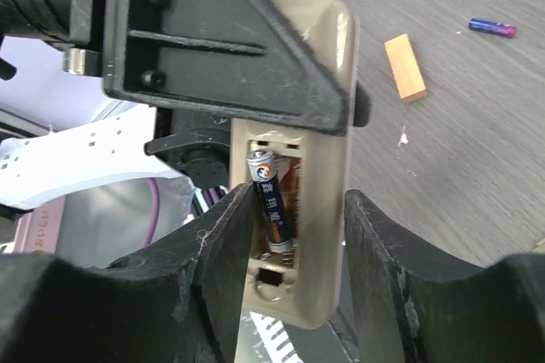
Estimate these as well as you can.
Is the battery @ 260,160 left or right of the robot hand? left
